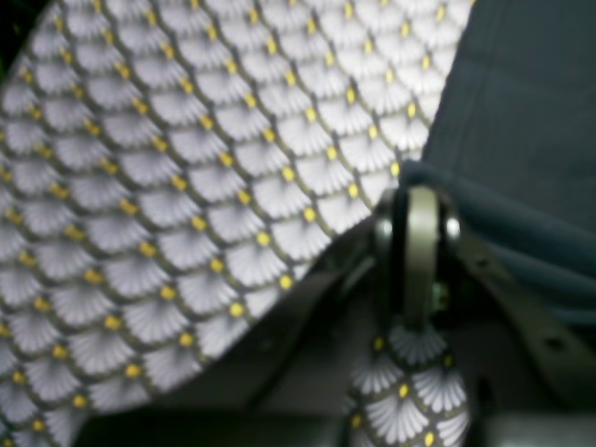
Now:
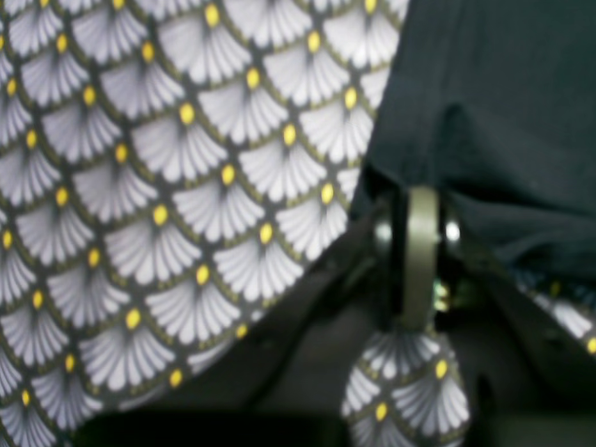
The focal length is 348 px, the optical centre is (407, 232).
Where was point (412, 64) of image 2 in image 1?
[436, 152]
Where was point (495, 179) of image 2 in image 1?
[489, 228]
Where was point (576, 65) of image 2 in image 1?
[543, 158]
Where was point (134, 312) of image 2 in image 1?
[237, 305]
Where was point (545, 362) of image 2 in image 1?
on the gripper
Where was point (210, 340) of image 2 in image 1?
hidden
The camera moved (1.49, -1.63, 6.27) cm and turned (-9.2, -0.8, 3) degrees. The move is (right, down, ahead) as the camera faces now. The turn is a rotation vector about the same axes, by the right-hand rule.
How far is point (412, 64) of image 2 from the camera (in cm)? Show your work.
In image 1: (436, 152)
Lens distortion: small
Corrected for the turn = (436, 152) rotated by (9.2, 0.8, -3) degrees = (437, 89)
Shift in x = 437 - 412 = 25 px
Pixels from centre = 437 - 407 = 30 px
Depth = (focal length · move right - pixels from centre · move ahead) / shift = (348 · 1.49 - 30 · 6.27) / 25 = (518.52 - 188.1) / 25 = 330.42 / 25 = 13.2 cm
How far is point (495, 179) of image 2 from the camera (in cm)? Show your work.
In image 1: (489, 228)
Lens distortion: small
Corrected for the turn = (489, 228) rotated by (9.2, 0.8, -3) degrees = (494, 167)
Shift in y = 167 - 179 = -12 px
Pixels from centre = 167 - 232 = -65 px
Depth = (focal length · move down - pixels from centre · move ahead) / shift = (348 · (-1.63) - (-65) · 6.27) / (-12) = (-567.24 - (-407.55)) / (-12) = -159.69 / (-12) = 13.3 cm
